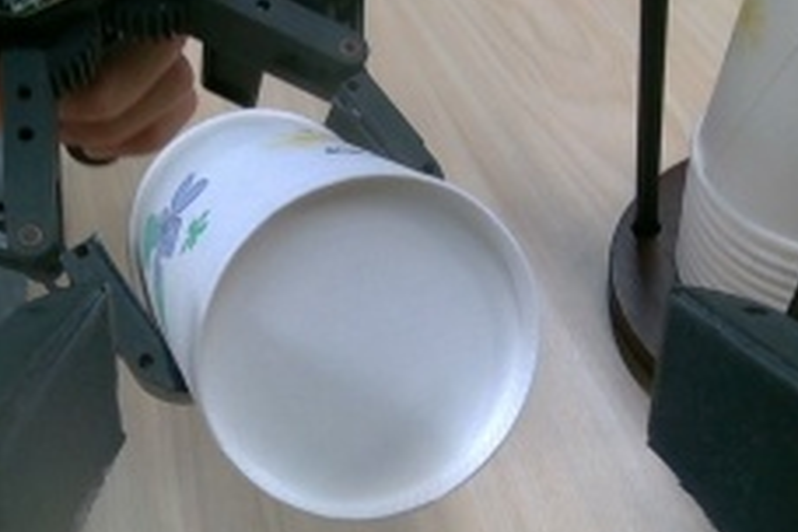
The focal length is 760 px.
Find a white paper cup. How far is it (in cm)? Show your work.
Position in the image: (337, 274)
Endpoints: (249, 474), (391, 162)
Span in the image = sqrt((391 - 249)^2 + (474 - 162)^2) = 343 px
Actual span: about 4.9 cm
Distance = focal length * actual span / span in the image = 760 * 4.9 / 343 = 10.9 cm
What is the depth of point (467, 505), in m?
0.21
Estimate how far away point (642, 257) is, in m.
0.24
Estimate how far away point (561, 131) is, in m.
0.29
